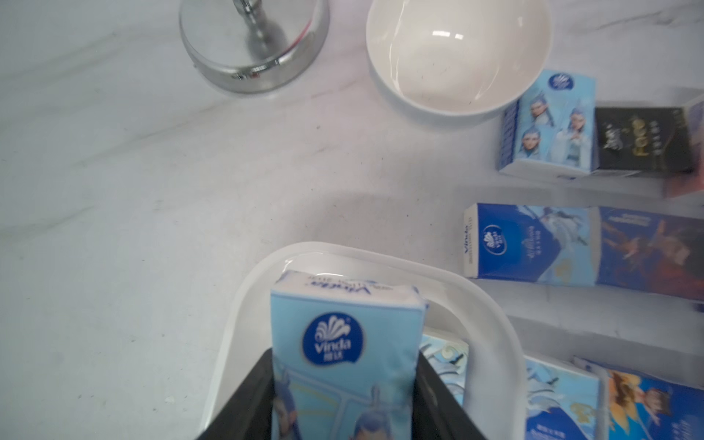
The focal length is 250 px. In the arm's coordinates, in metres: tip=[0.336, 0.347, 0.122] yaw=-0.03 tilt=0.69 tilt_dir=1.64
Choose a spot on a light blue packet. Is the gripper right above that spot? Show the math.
Light blue packet: pixel (342, 315)
Spot straight below the gripper: (344, 360)
Gap right in the picture ≈ 0.001 m
Gap up in the picture ≈ 0.019 m
Picture right, in the arm's axes = (cos(yaw), sin(yaw)) = (cos(-0.03), sin(-0.03)) = (1.000, -0.030)
Picture up, in the arm's axes = (-sin(yaw), cos(yaw)) = (0.030, 1.000)
Move = gap right * picture right + gap up * picture up = 0.001 * (1.000, -0.030) + 0.019 * (0.030, 1.000) = (0.002, 0.019) m
Target = tip + move = (0.336, 0.347) + (0.002, 0.019) = (0.338, 0.366) m
Length of the move = sqrt(0.002^2 + 0.019^2) = 0.019 m
Lined up (within 0.02 m)? 0.019 < 0.02, so yes
